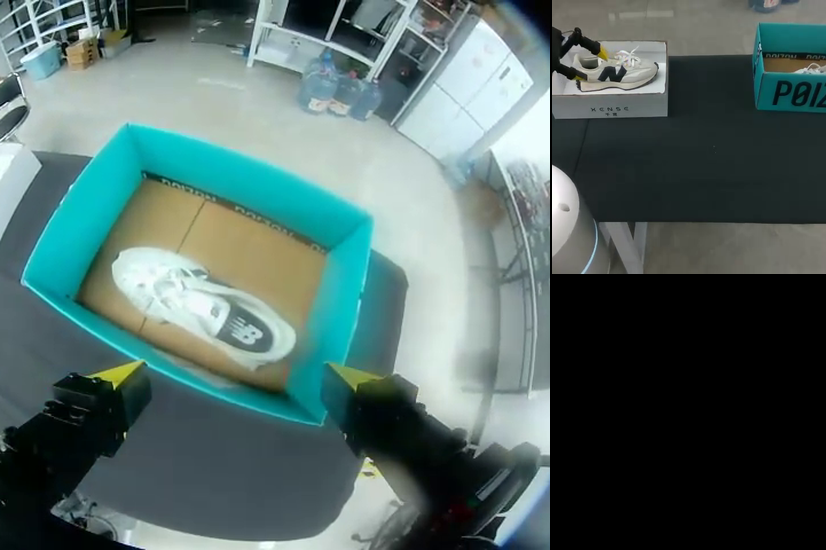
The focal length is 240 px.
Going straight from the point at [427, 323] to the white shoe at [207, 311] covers 1.652 m.
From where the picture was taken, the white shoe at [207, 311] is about 0.295 m away.
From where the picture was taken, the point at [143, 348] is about 0.274 m away.
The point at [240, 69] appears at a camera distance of 1.754 m.
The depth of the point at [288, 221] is 0.410 m.
